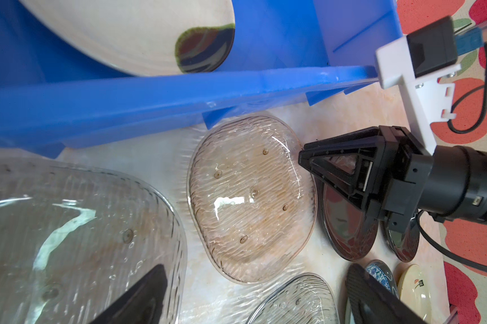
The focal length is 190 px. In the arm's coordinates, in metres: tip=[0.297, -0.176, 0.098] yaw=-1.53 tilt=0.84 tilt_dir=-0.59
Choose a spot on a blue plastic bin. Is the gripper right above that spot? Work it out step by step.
Blue plastic bin: at (63, 101)
Spot straight below the gripper: (200, 243)
Gap right in the image ≈ -0.075 m
Gap up in the image ≈ 0.061 m
Image right, in the arm's axes = (cos(yaw), sin(yaw)) = (cos(-1.53), sin(-1.53)) = (0.041, -0.999)
Image up, in the arm's axes = (-sin(yaw), cos(yaw)) = (0.999, 0.041)
Move = gap right * image right + gap up * image up = -0.075 * (0.041, -0.999) + 0.061 * (0.999, 0.041) = (0.058, 0.077) m
Target = tip + move = (0.297, -0.176) + (0.058, 0.077) = (0.355, -0.099) m
Length of the move = sqrt(0.058^2 + 0.077^2) = 0.096 m
Lined up (within 0.02 m)? 0.096 >= 0.02, so no
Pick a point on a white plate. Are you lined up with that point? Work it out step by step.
White plate: at (127, 33)
Spot straight below the gripper: (200, 243)
Gap right in the image ≈ -0.068 m
Gap up in the image ≈ 0.150 m
Image right, in the arm's axes = (cos(yaw), sin(yaw)) = (cos(-1.53), sin(-1.53)) = (0.041, -0.999)
Image up, in the arm's axes = (-sin(yaw), cos(yaw)) = (0.999, 0.041)
Move = gap right * image right + gap up * image up = -0.068 * (0.041, -0.999) + 0.150 * (0.999, 0.041) = (0.147, 0.074) m
Target = tip + move = (0.297, -0.176) + (0.147, 0.074) = (0.444, -0.102) m
Length of the move = sqrt(0.147^2 + 0.074^2) = 0.165 m
Lined up (within 0.02 m)? 0.165 >= 0.02, so no
